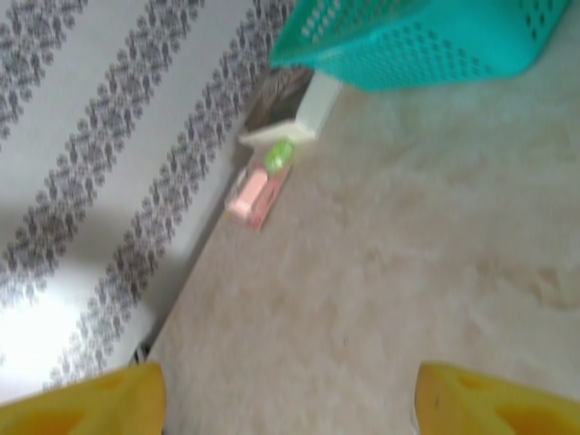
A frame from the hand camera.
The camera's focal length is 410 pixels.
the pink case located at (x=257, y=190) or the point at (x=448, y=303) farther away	The pink case located at (x=257, y=190)
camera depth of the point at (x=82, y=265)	62.0 cm
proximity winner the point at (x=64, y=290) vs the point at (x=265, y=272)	The point at (x=265, y=272)
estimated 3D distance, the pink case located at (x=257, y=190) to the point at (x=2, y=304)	40.5 cm
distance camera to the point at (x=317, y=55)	32.0 cm
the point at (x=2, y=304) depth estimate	57.7 cm
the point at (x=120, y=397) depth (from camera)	7.2 cm
